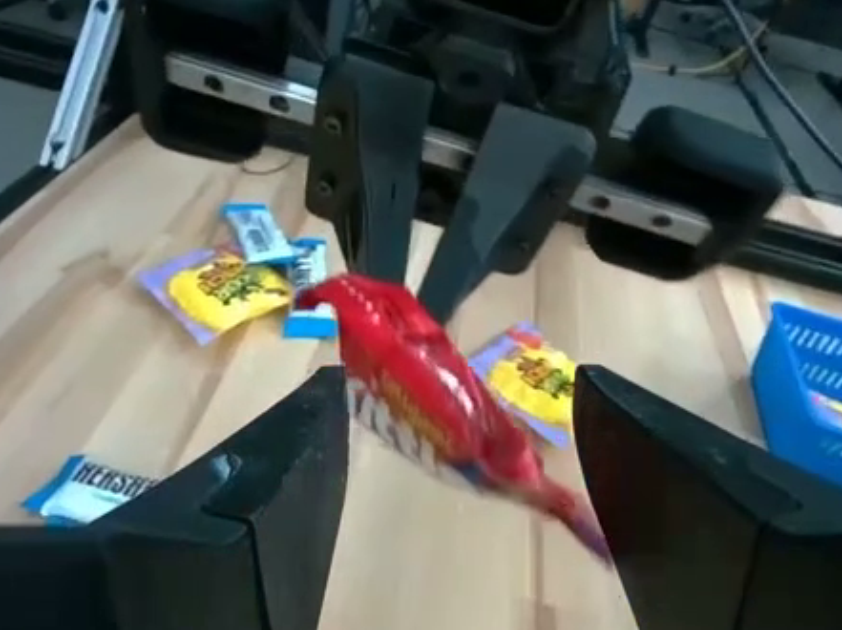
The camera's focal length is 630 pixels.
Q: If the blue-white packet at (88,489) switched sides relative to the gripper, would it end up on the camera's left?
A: no
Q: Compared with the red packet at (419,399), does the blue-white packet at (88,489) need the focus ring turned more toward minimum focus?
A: no
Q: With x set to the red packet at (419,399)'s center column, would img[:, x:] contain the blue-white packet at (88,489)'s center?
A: no
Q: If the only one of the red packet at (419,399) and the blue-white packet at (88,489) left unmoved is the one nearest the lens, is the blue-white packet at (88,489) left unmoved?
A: no
